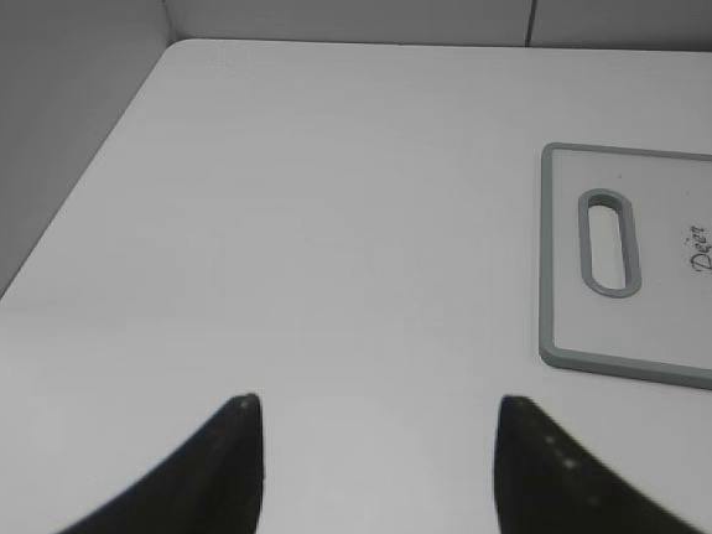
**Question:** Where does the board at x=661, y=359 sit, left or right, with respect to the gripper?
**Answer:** right

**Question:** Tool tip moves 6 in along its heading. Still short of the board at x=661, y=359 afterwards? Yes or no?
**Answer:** yes

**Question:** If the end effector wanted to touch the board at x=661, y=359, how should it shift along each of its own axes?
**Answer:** 7.1 in right, 4.3 in down and 9.5 in forward

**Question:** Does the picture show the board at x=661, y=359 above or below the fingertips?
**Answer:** above

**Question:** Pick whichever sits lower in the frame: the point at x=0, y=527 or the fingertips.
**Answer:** the point at x=0, y=527

